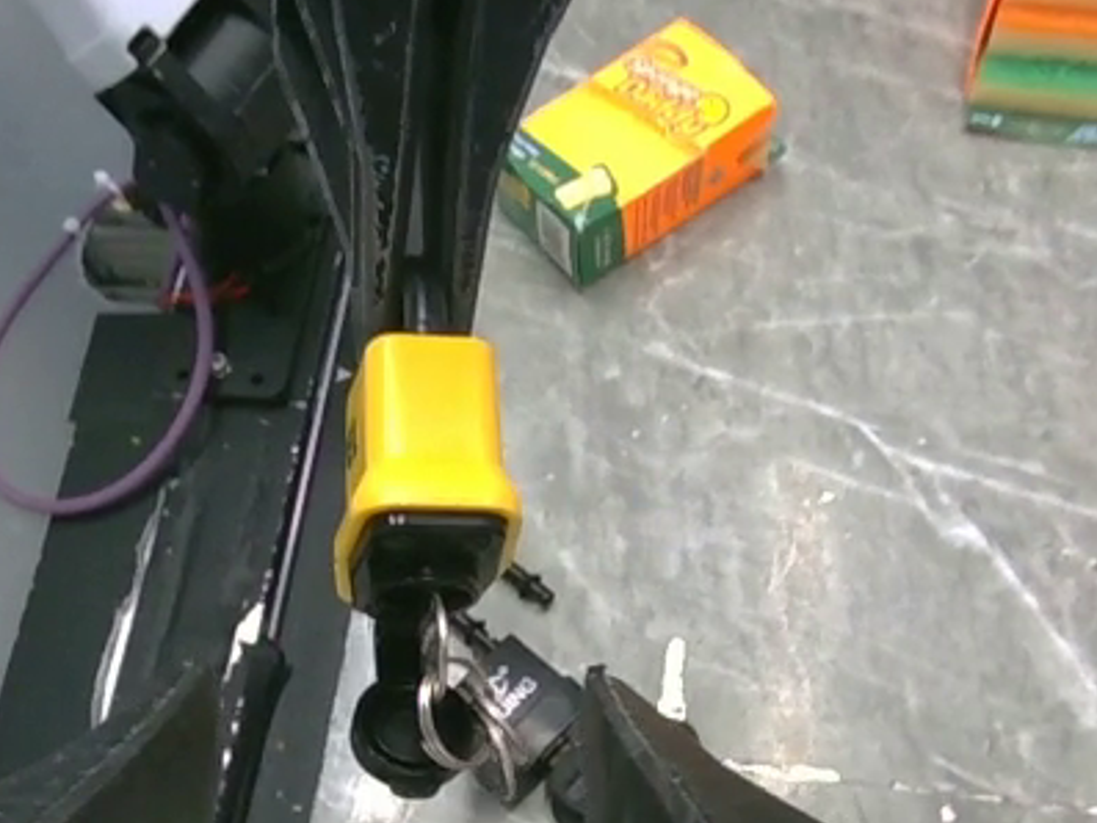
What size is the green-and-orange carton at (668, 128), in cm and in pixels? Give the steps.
Actual span ≈ 12.8 cm
Edge pixels: (520, 225), (752, 74)
Apparent span = √((752 - 520)² + (225 - 74)²) = 277 px
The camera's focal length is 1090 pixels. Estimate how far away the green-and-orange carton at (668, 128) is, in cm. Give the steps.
Distance = focal length × actual span / apparent span = 1090 × 12.8 / 277 = 50.4 cm
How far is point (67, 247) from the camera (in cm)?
59.6
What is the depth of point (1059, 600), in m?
0.448
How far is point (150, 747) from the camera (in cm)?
11.5
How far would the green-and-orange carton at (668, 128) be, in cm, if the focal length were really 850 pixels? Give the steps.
Distance = focal length × actual span / apparent span = 850 × 12.8 / 277 = 39.3 cm
